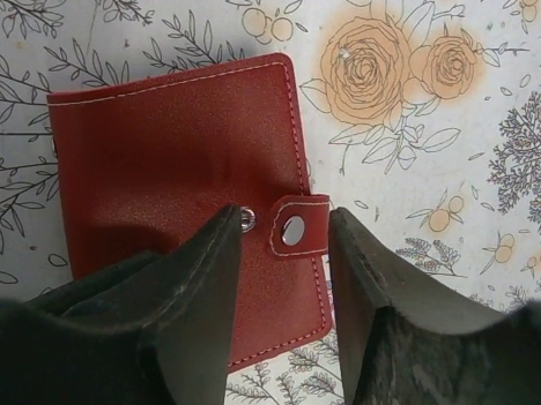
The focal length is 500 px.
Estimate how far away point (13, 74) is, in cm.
14.4
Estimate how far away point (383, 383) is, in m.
0.07
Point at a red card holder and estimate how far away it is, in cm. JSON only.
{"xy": [178, 143], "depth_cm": 15.0}
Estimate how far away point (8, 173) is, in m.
0.15
